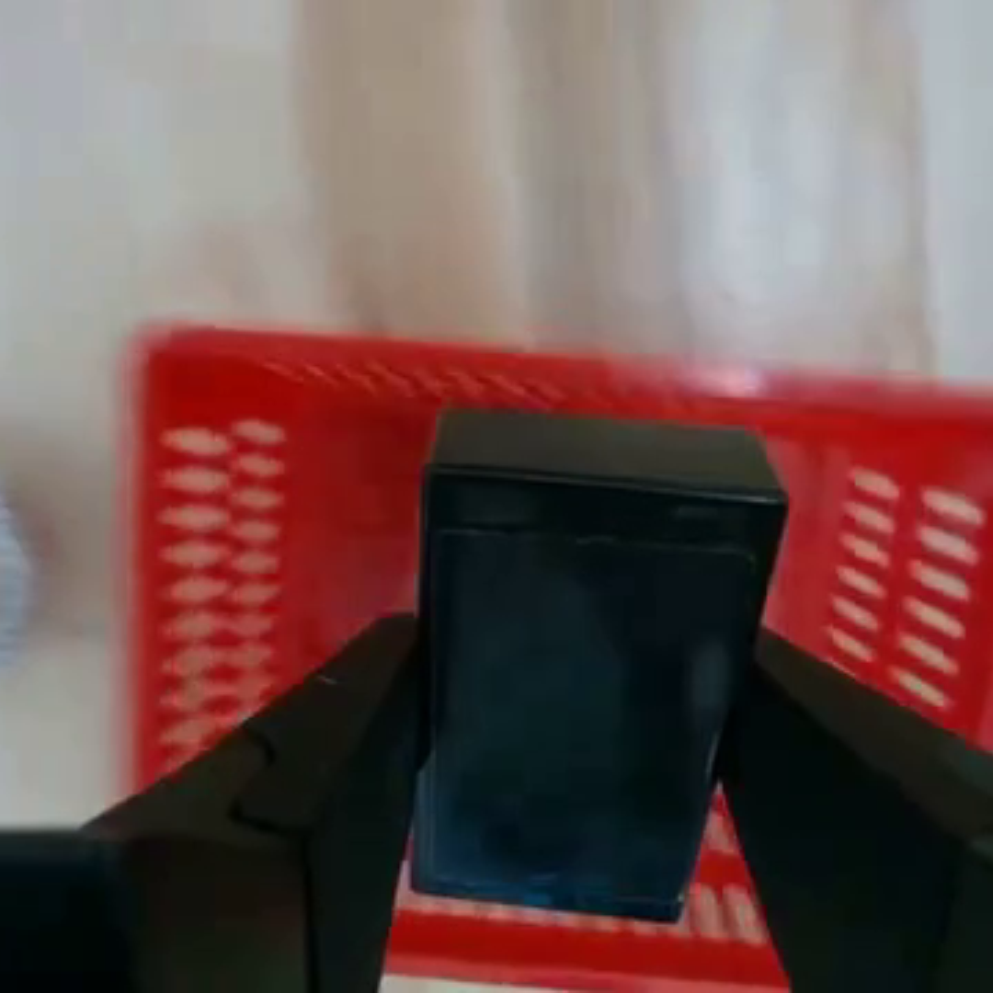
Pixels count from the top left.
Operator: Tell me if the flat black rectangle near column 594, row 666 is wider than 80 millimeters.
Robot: nope
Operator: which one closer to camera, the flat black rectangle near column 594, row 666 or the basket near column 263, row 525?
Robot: the flat black rectangle
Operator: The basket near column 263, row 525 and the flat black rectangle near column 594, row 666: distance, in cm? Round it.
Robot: 12 centimeters
